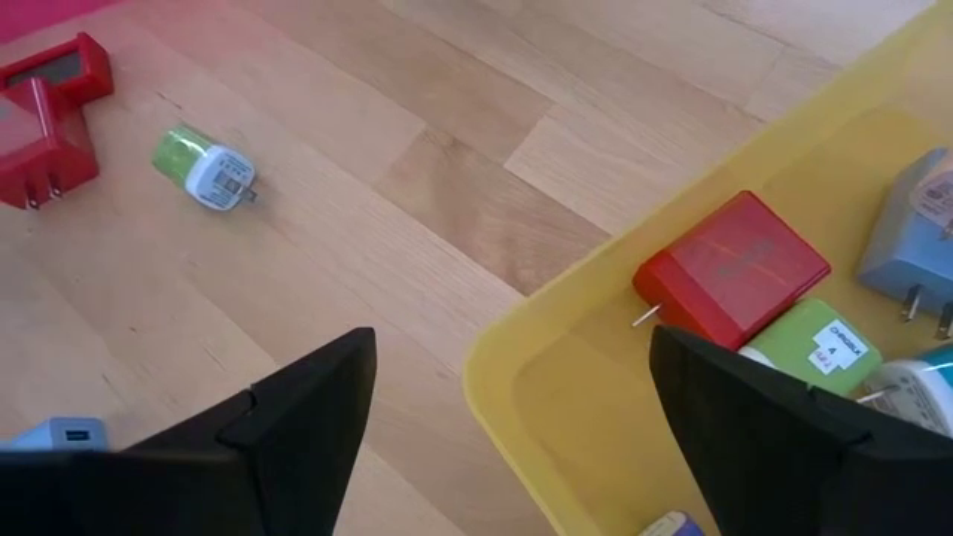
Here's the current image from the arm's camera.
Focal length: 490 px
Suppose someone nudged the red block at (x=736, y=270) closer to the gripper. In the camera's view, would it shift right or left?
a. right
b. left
b
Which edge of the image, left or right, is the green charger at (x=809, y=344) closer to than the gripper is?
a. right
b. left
a
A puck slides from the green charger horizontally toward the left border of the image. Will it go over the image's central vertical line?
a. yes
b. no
a
